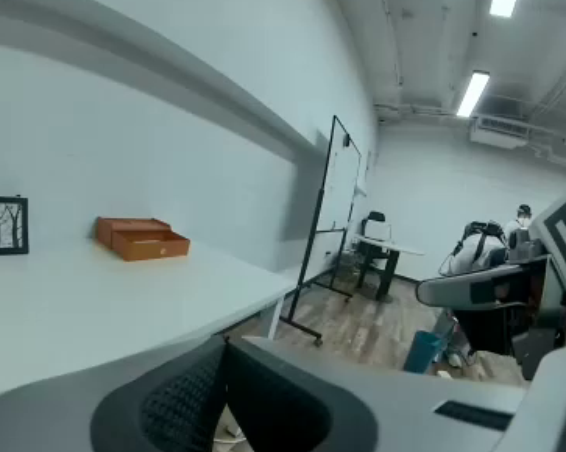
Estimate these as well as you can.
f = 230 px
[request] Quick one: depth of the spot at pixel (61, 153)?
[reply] 55.8 centimetres
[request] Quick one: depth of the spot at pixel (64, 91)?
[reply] 50.7 centimetres
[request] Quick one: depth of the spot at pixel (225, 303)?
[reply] 56.7 centimetres
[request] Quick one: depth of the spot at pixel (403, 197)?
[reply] 527.0 centimetres
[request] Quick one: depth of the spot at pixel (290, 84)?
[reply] 152.5 centimetres
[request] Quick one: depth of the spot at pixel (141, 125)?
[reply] 81.3 centimetres
